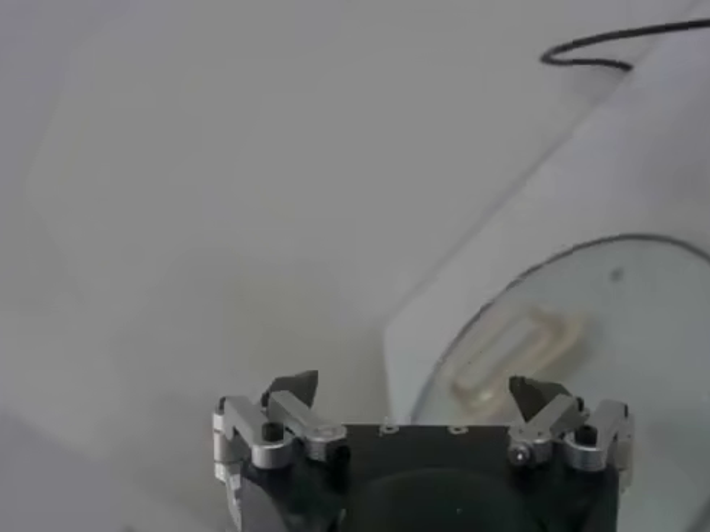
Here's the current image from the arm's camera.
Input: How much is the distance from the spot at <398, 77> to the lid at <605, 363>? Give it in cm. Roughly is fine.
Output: 40 centimeters.
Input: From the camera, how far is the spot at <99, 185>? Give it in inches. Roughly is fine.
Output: 23 inches.
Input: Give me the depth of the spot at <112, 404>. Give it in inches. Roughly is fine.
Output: 27 inches.
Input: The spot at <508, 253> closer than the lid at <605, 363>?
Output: No.
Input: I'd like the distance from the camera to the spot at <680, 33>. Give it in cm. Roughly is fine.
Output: 49 centimeters.
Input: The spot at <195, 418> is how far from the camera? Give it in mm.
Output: 709 millimeters.
